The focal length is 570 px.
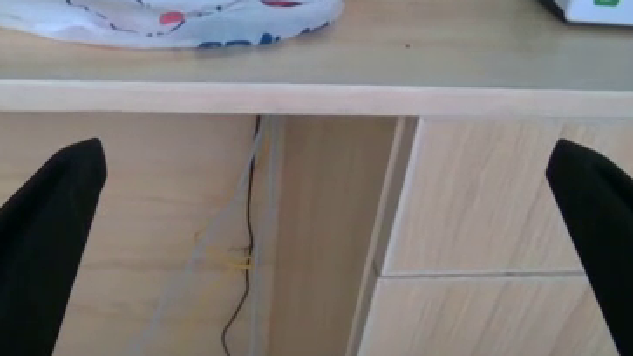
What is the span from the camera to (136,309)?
1054 mm

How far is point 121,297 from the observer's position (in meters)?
1.032

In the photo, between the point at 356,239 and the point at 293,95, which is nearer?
the point at 293,95

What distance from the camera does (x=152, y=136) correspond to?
0.832m

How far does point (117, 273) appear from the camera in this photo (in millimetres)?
995

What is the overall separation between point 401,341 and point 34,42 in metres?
0.333

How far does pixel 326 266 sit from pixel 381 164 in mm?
189

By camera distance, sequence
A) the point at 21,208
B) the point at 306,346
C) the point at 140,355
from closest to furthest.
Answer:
1. the point at 21,208
2. the point at 306,346
3. the point at 140,355

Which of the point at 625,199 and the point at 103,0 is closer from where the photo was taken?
the point at 625,199

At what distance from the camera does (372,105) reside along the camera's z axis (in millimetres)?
316

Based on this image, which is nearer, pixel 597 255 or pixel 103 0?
pixel 597 255

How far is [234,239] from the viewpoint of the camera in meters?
0.962

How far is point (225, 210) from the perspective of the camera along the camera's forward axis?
36.34 inches

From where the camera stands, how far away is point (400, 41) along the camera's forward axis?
35.3 cm

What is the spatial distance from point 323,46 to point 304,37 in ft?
0.047

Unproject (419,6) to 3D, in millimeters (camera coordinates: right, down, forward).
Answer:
(70, -117, 394)

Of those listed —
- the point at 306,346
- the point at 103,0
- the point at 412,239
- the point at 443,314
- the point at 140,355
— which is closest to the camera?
the point at 103,0

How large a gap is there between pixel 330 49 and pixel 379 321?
0.696 ft

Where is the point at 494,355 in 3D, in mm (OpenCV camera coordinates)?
(146, 146, 476)

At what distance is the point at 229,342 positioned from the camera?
3.693 ft

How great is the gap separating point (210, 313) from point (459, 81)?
855mm

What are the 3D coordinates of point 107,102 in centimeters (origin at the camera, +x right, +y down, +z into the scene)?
(-11.3, -4.0, 30.1)

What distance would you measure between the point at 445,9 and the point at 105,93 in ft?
0.765
